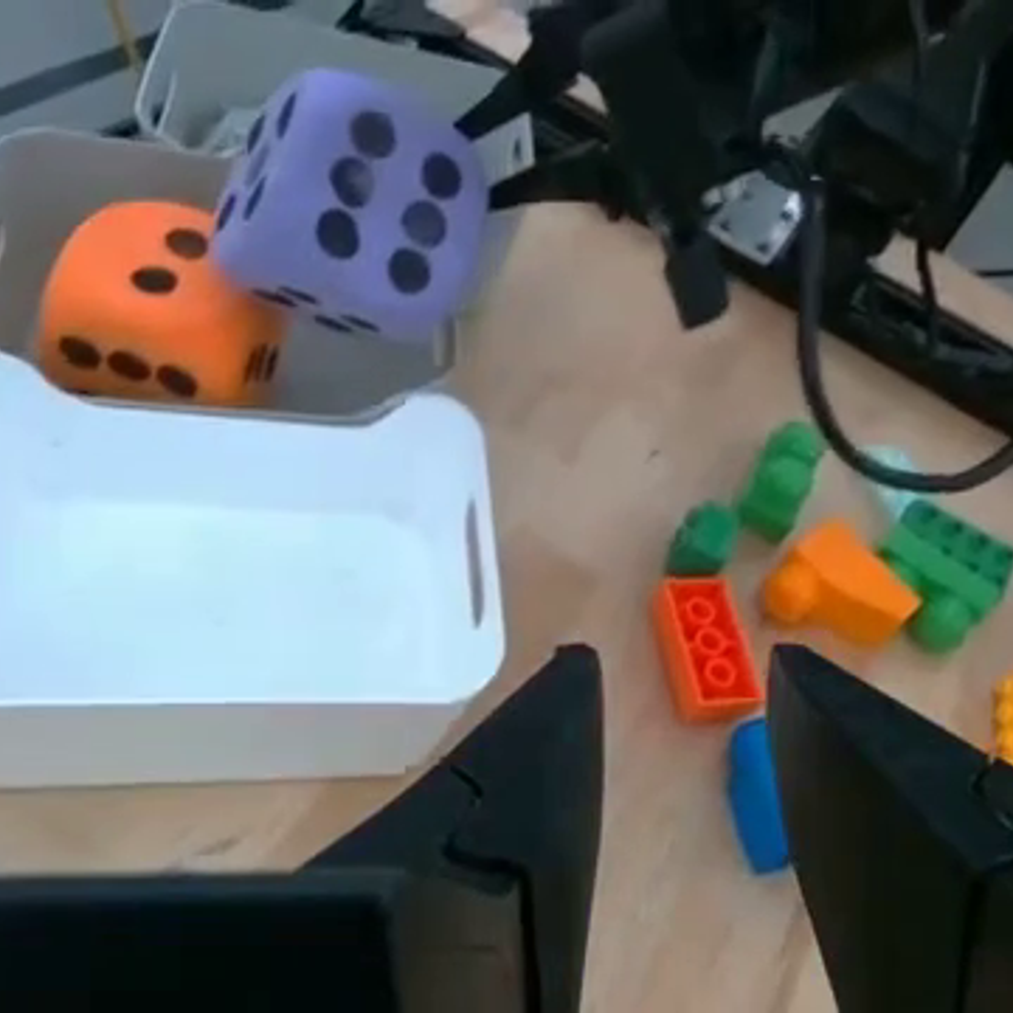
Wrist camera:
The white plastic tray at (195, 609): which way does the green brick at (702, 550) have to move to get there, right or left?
Left.
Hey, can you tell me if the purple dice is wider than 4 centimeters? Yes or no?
Yes.
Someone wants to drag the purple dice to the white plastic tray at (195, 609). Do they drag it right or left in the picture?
Left.
